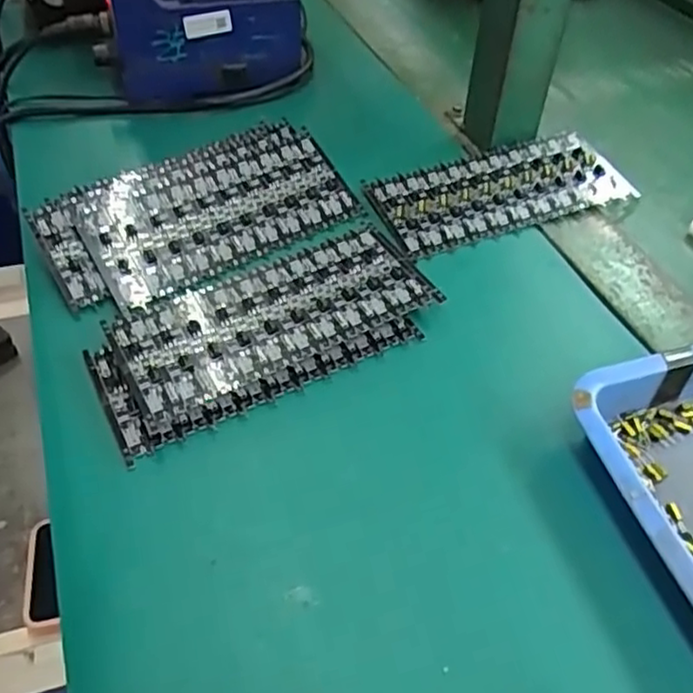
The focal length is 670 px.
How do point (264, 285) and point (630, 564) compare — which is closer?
point (630, 564)

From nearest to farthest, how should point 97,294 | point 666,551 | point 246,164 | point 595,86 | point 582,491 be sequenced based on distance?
1. point 666,551
2. point 582,491
3. point 97,294
4. point 246,164
5. point 595,86

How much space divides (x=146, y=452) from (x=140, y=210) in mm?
166

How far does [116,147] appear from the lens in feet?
1.785

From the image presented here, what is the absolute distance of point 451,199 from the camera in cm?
44.0

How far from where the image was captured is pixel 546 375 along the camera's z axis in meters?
0.347

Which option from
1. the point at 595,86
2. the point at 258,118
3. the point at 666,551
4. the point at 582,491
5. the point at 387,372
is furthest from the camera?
the point at 595,86

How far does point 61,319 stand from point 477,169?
0.286 meters

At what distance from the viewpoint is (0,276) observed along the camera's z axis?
0.663 m

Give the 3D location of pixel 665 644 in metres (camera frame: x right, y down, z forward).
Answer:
(0.125, 0.116, 0.262)

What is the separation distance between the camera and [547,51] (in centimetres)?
44.3

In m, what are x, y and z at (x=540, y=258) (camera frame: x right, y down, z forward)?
(0.119, -0.054, 0.411)

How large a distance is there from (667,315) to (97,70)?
1.544 feet

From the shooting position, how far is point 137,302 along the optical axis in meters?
0.385

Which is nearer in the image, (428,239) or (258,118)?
(428,239)

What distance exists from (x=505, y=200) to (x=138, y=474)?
0.285 m

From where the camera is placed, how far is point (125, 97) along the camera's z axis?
0.539 m

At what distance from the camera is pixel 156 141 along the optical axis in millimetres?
540

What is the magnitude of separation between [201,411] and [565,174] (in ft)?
0.969

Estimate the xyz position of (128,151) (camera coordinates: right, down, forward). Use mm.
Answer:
(-178, -160, 547)

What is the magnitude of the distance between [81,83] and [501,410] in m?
0.454

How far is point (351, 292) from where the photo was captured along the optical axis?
37.2 cm

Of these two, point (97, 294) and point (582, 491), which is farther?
point (97, 294)
